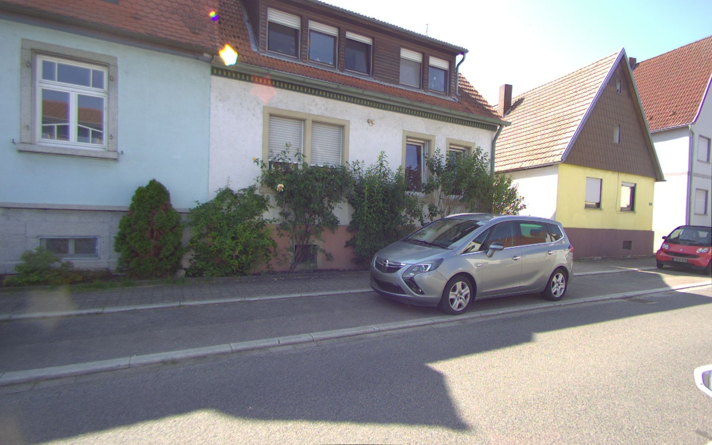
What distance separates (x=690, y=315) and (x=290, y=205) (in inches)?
317

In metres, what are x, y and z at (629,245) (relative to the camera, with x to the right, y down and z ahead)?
(12.33, 0.88, 16.60)

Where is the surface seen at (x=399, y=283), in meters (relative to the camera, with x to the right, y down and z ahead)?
(0.66, 0.90, 5.89)

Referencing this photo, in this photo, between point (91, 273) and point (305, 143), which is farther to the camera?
point (305, 143)

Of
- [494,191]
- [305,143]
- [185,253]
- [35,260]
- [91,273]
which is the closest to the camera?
[35,260]

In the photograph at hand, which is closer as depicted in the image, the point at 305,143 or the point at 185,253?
the point at 185,253

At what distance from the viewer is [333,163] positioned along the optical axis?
967 cm

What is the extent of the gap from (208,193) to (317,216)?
2630 mm

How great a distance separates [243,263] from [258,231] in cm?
81

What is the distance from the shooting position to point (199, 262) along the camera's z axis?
7671 mm

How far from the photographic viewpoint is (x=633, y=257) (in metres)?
14.9

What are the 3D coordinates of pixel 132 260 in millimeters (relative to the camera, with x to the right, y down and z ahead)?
(-4214, 634, 6805)

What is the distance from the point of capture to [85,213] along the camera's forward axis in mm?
7080

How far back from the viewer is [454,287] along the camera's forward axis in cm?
597

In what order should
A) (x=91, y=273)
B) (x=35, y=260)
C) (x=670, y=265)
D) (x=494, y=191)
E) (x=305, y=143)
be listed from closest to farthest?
(x=35, y=260) → (x=91, y=273) → (x=305, y=143) → (x=494, y=191) → (x=670, y=265)

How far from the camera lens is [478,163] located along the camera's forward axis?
978cm

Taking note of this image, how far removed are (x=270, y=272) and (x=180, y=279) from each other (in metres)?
1.91

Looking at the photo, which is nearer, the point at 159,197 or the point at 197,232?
the point at 159,197

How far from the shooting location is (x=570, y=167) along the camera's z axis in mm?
14348

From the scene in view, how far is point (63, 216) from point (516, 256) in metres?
8.52

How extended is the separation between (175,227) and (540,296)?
24.7ft

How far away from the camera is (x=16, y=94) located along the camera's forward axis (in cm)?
652

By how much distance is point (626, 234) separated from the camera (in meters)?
16.4
